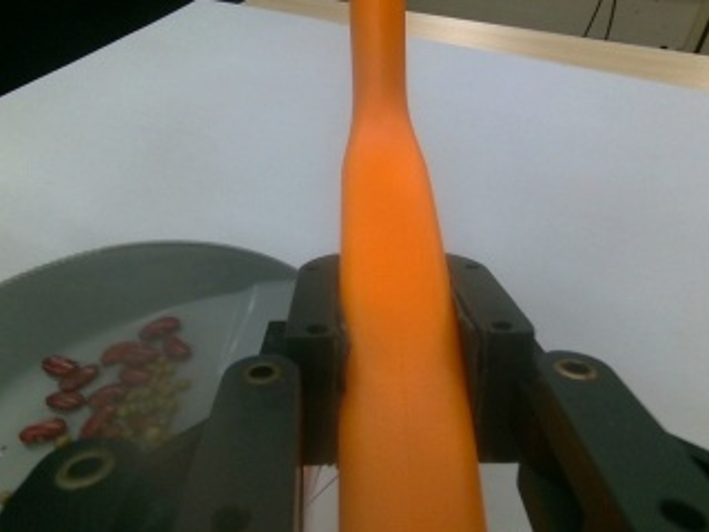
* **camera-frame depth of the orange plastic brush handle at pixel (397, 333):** 8.8 centimetres
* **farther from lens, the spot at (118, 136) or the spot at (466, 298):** the spot at (118, 136)
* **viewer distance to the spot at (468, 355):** 8.2 centimetres
